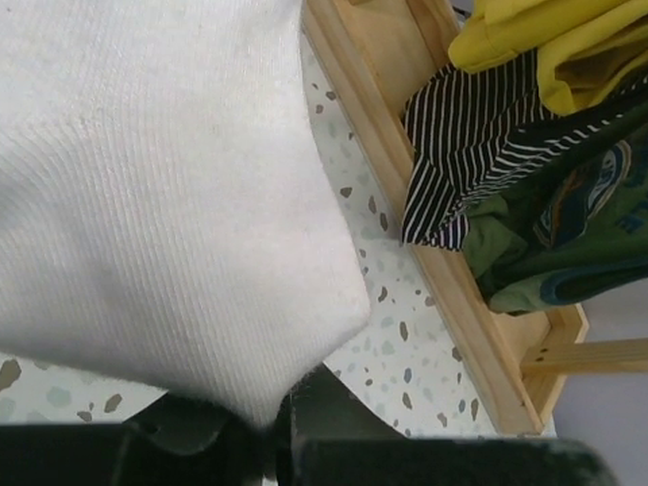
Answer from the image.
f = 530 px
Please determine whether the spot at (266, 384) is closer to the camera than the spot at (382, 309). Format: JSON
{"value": true}

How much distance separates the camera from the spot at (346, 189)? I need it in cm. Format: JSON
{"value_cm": 55.0}

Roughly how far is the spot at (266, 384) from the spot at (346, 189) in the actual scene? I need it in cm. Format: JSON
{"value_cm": 46.5}

